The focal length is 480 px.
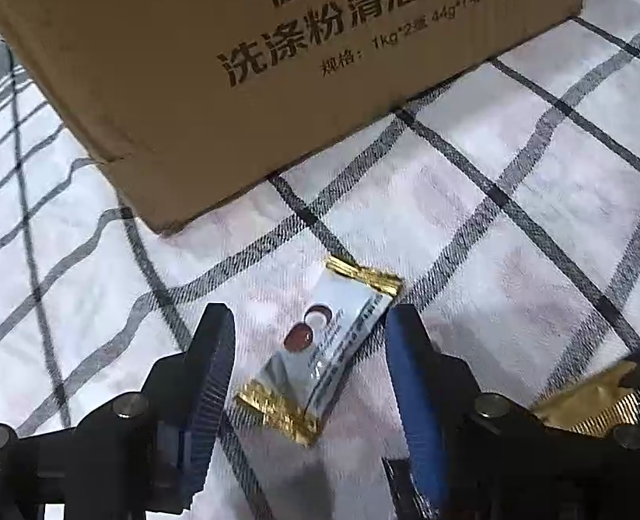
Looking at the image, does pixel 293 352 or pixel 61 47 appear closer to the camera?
pixel 61 47

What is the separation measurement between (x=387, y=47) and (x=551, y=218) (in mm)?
85

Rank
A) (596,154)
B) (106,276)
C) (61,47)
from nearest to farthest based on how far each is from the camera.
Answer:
(61,47) < (596,154) < (106,276)

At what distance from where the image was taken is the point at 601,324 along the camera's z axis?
0.127 m

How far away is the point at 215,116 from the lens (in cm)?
15.1

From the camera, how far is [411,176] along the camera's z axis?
173 mm

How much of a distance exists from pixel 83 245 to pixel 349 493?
15.2cm

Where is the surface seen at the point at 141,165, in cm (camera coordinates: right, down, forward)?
(-6.0, -3.1, 15.1)

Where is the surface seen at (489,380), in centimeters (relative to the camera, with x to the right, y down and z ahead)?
(4.9, 3.6, 12.9)

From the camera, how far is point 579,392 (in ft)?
0.359

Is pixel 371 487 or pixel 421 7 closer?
pixel 371 487

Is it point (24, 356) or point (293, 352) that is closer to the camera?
point (293, 352)

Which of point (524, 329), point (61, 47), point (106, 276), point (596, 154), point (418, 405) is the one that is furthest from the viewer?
point (106, 276)

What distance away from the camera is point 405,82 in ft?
0.586

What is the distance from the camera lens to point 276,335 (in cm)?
15.3

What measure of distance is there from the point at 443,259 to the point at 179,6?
0.369ft

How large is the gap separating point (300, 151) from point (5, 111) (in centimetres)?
26.7

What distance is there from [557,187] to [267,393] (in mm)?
120

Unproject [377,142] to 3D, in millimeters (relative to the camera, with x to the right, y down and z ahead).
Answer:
(23, -46, 185)

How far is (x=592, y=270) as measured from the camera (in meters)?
0.136

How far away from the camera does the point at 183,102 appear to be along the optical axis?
14.1cm

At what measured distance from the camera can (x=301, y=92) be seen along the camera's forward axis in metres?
0.159

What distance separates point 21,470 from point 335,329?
0.309ft
